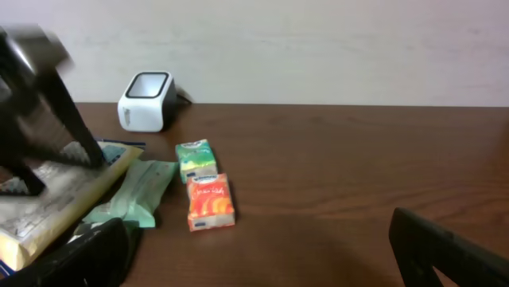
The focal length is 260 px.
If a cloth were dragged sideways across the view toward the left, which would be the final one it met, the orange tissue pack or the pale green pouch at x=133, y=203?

the pale green pouch

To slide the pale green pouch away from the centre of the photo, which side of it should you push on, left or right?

right

